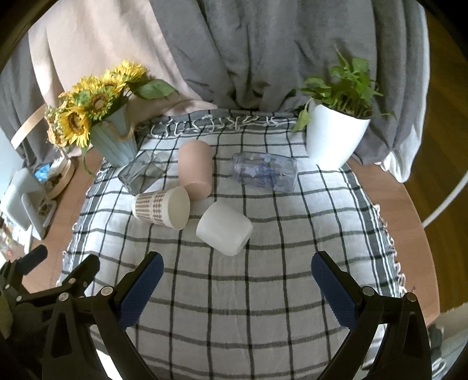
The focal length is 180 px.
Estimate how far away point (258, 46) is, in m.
0.30
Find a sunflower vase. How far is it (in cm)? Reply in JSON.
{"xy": [113, 136], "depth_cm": 34.0}
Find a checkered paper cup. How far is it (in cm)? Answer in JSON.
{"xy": [166, 207], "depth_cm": 25.8}
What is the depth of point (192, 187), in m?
0.31
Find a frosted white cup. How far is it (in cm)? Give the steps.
Pixel: (223, 227)
Endpoints: (213, 247), (236, 211)
Size in pixels = √((236 - 213)² + (247 - 211)²) = 43 px
True size ≈ 6.2 cm
Depth = focal length × true size / size in pixels = 180 × 6.2 / 43 = 26.0 cm
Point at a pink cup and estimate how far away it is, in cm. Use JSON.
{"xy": [195, 153], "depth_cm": 33.2}
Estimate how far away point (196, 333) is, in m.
0.20
